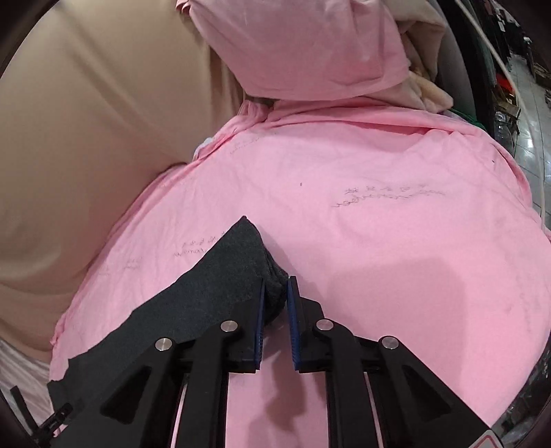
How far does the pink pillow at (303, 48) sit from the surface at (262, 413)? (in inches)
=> approx. 14.3 in
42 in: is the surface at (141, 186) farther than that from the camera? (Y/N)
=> N
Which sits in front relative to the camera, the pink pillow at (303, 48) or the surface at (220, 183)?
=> the pink pillow at (303, 48)
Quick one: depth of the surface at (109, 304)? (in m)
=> approx. 0.279 m
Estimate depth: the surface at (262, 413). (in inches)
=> approx. 4.3 in
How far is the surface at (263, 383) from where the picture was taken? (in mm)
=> approx. 122 mm
